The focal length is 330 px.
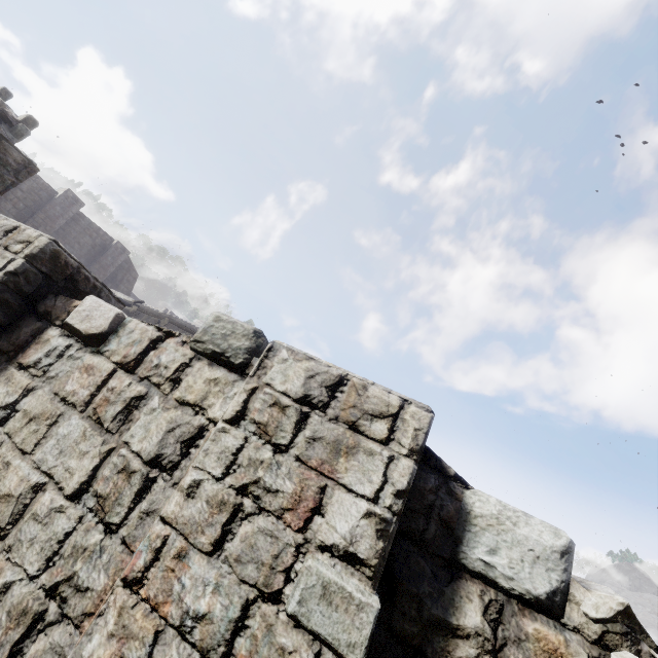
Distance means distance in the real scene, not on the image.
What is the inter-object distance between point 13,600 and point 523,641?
3175 mm

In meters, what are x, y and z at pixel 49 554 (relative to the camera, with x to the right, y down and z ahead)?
(-1.95, 1.58, 2.30)

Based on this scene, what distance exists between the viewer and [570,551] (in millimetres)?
1955

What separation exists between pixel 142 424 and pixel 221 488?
1161 mm

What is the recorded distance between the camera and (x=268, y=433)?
7.08ft

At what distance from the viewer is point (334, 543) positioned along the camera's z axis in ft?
5.90

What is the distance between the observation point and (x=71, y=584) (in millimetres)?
2188

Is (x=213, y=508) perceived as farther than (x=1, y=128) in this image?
No

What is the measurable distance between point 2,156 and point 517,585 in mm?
8314

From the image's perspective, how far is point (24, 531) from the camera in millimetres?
2402

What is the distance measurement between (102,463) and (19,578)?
31.5 inches

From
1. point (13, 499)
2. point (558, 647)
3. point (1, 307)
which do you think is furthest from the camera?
point (1, 307)

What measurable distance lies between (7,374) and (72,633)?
2381 mm

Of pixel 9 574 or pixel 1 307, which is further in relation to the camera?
pixel 1 307

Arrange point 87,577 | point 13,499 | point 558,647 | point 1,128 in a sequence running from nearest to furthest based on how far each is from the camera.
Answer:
point 558,647 → point 87,577 → point 13,499 → point 1,128

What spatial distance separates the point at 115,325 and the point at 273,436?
2242 mm

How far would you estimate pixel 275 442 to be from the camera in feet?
6.97

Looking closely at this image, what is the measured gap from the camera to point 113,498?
2.45m

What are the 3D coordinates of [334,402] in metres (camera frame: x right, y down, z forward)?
(0.04, 0.50, 2.22)

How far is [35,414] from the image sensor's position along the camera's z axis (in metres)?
2.91

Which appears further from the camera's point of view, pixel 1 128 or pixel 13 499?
pixel 1 128

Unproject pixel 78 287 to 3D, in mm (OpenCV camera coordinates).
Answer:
(-3050, -507, 4008)

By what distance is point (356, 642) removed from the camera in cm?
156
